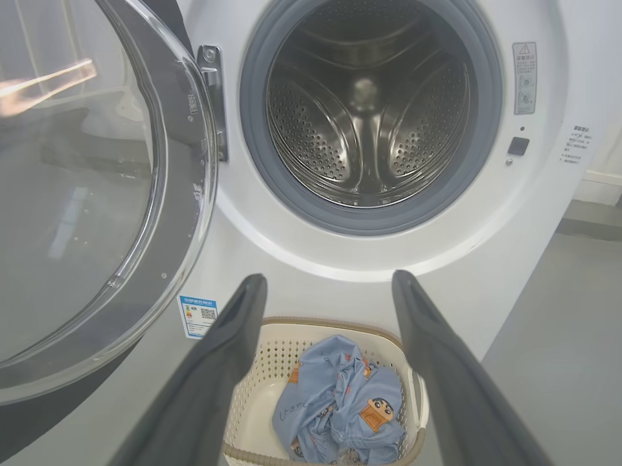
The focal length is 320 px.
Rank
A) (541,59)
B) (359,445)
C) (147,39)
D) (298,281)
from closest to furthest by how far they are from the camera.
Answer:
(147,39), (541,59), (359,445), (298,281)

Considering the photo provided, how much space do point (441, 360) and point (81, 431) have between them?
613 mm

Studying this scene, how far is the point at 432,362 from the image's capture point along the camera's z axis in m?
0.07

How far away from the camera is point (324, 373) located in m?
0.47

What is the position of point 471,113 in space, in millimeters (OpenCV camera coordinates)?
(192, -143, 363)

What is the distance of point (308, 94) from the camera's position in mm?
395

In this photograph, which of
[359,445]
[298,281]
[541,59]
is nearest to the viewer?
[541,59]

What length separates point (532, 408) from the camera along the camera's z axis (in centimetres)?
53.8

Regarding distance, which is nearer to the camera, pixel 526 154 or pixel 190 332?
pixel 526 154

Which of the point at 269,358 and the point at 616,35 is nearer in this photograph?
the point at 616,35

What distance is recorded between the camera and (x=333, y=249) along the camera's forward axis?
490 millimetres

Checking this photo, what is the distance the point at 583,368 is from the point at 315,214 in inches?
26.40

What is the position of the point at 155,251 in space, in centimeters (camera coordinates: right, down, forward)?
(-14.8, 1.8, 31.6)

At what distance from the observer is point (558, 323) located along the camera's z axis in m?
0.74

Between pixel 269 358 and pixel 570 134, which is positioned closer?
pixel 570 134

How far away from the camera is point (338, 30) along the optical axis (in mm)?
345

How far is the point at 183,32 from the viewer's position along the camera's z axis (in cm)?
31.7

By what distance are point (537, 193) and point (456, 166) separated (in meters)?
0.11

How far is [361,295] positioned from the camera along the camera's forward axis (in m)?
0.51

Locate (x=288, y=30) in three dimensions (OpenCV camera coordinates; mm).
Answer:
(-24, -218, 338)

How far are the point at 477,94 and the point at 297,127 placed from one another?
0.22 metres

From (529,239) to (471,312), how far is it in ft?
0.49

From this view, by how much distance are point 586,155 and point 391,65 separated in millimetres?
262
